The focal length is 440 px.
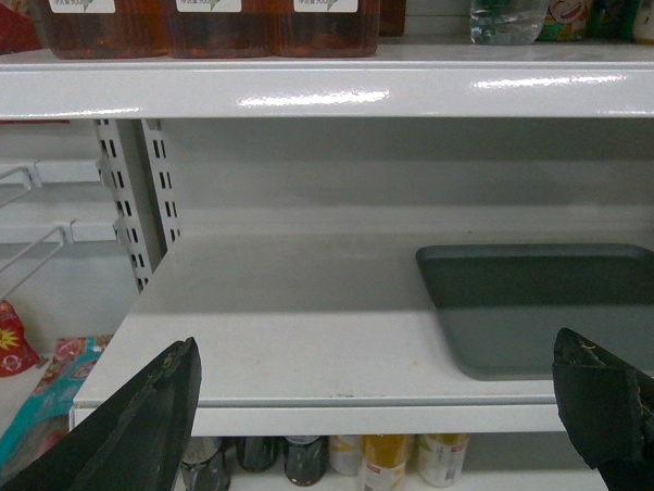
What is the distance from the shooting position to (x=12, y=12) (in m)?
0.475

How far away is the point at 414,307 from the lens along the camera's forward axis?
0.529 metres

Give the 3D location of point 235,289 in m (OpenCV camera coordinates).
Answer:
(-0.120, 0.058, 0.573)

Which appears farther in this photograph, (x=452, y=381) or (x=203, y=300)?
(x=203, y=300)

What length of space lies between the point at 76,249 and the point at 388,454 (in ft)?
1.849

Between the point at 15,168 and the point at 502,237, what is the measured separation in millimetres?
714

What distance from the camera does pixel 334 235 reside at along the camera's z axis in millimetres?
694

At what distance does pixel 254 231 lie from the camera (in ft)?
2.280

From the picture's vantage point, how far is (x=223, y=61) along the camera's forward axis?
0.908 feet

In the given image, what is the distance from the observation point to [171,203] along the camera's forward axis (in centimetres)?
67.0

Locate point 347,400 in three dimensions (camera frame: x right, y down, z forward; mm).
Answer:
(19, 147, 410)

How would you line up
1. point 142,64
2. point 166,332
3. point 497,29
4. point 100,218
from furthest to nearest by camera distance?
point 100,218 > point 166,332 > point 497,29 > point 142,64

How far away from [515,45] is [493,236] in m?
0.354

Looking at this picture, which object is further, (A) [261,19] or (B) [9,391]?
(B) [9,391]

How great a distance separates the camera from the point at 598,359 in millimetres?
84

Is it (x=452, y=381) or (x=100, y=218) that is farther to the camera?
(x=100, y=218)

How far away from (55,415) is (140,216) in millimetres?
316

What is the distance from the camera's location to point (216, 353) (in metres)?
0.466

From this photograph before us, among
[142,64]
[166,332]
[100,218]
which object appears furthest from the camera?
[100,218]

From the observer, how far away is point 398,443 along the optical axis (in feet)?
1.773

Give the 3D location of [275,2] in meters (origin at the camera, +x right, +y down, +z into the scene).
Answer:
(-0.033, -0.157, 0.283)

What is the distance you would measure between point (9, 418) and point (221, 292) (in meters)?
0.427

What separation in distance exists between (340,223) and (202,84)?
1.421 feet
